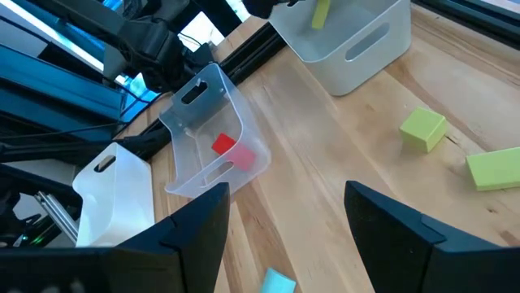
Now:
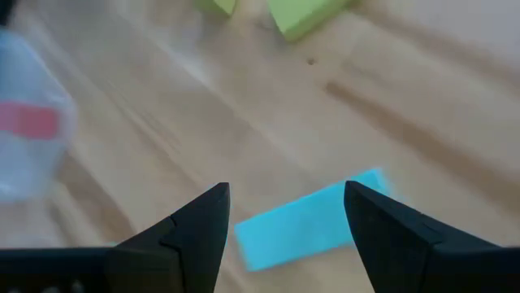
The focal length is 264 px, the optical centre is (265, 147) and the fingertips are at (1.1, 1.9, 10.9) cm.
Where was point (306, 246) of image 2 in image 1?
out of view
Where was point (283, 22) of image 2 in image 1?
[480, 179]
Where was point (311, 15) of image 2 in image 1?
[506, 184]
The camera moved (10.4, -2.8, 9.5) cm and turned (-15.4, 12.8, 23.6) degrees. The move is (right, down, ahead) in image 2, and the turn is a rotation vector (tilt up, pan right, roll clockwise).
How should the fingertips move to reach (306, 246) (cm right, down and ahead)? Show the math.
Match in image 1: out of view, so can't triangulate
Depth ≈ 14.2 cm
Right of the camera = (x − centre x) × depth ÷ focal length = (306 − 265) × 14.2 ÷ 264 = 2.2 cm
Down from the camera = (y − centre y) × depth ÷ focal length = (246 − 147) × 14.2 ÷ 264 = 5.3 cm
From the fingertips = (right, down, depth) − fingertips = (2.2, 5.3, 14.2) − (1.1, 1.9, 10.9) = (1.1, 3.4, 3.3) cm
Between the fingers? no
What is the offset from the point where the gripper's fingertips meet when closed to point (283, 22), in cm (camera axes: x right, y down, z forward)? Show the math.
Match in image 1: (480, 179)
Lens distortion: small
With the camera's turn undone = (480, 179) rotated by (15.4, -12.8, -23.6) degrees = (385, 40)
Parallax in x = 385 − 283 = 102 px
Pixels from centre = 385 − 265 = 120 px
Depth = (focal length × move right − pixels from centre × move ahead) ÷ parallax = (264 × 10.4 − 120 × 9.5) ÷ 102 = (2745.6 − 1140) ÷ 102 = 1605.6 ÷ 102 = 15.7 cm
Right of the camera = (x − centre x) × depth ÷ focal length = (283 − 265) × 15.7 ÷ 264 = 1.1 cm
Down from the camera = (y − centre y) × depth ÷ focal length = (22 − 147) × 15.7 ÷ 264 = -7.4 cm
From the fingertips = (right, down, depth) − fingertips = (1.1, -7.4, 15.7) − (1.1, 1.9, 10.9) = (0.0, -9.3, 4.8) cm
Between the fingers? no
